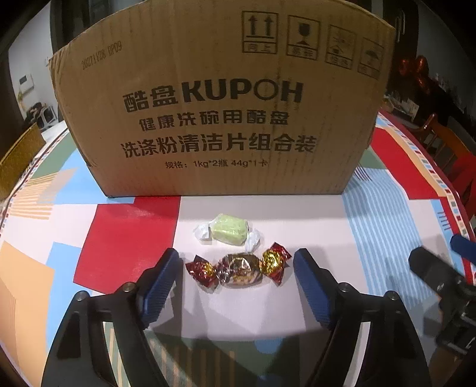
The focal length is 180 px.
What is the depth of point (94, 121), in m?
0.089
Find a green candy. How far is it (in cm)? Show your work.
Pixel: (227, 229)
Edge pixels: (209, 224), (246, 234)
Span in pixels = √((246 - 209)² + (234 - 224)²) = 38 px
Real span ≈ 2.7 cm
Depth = focal length · real span / span in pixels = 180 · 2.7 / 38 = 12.8 cm
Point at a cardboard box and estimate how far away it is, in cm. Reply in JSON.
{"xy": [187, 97], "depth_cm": 8.5}
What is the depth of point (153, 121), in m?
0.095
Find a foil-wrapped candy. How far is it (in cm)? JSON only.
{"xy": [242, 269], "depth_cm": 9.9}
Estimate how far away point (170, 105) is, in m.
0.088
